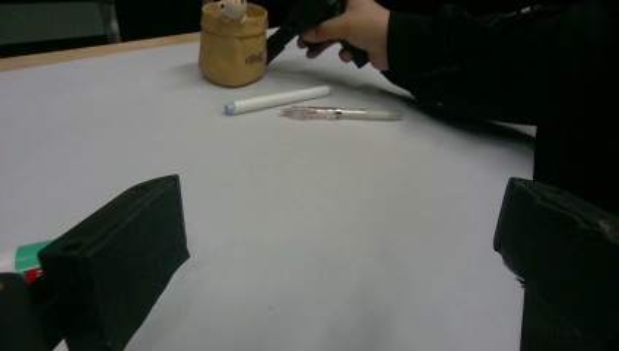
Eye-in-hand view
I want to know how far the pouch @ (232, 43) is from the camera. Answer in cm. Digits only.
35.9
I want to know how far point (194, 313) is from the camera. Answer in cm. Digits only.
15.8
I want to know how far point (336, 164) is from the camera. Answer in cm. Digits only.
28.6
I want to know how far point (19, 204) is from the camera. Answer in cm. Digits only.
19.5
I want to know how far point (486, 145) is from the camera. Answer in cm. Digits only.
36.5
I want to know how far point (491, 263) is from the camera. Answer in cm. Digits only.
21.7
